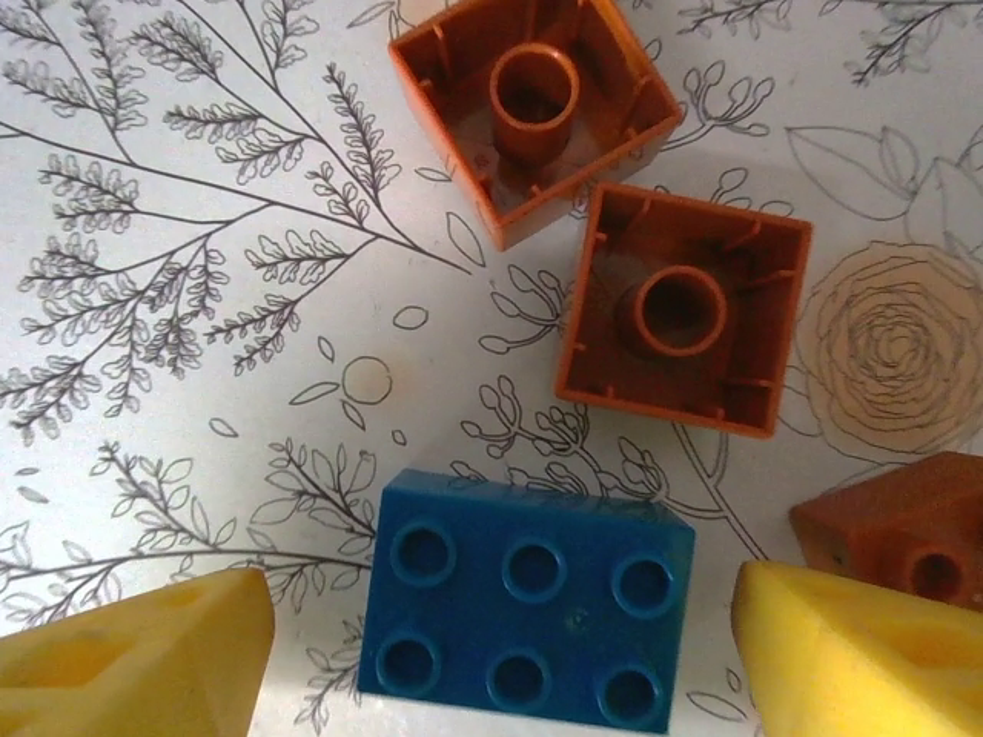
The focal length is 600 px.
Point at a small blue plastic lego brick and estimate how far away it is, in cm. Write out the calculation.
Location: (529, 622)
Edge pixels: (371, 578), (683, 622)
Size in the image = √((683 − 371)² + (622 − 578)²) = 315 px
Actual size ≈ 4.6 cm
Distance from the camera = focal length × actual size / size in the image = 600 × 4.6 / 315 = 8.8 cm
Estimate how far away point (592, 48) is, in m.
0.10
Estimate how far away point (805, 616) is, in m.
0.07
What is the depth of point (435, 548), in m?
0.09
